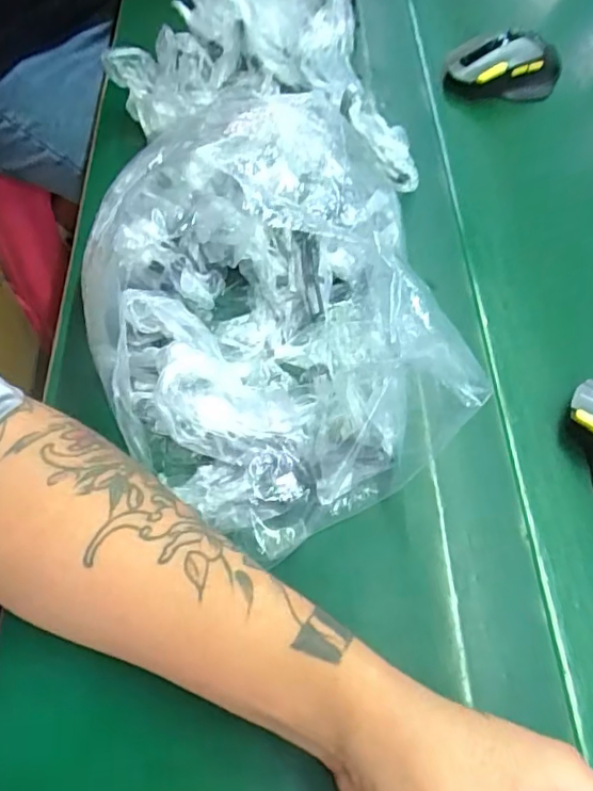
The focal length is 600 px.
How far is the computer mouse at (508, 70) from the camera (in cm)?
54.4
